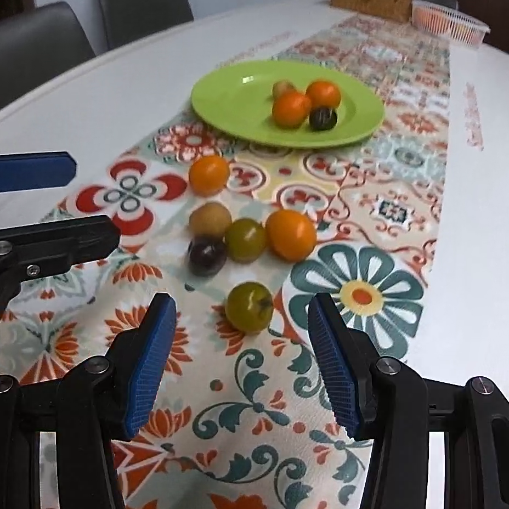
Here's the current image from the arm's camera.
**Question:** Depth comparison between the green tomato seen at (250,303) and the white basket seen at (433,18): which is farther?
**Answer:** the white basket

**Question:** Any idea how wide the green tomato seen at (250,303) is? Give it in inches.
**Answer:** 1.0in

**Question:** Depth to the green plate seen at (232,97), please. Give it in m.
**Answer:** 0.385m

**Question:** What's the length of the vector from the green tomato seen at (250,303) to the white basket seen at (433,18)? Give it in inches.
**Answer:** 39.3in

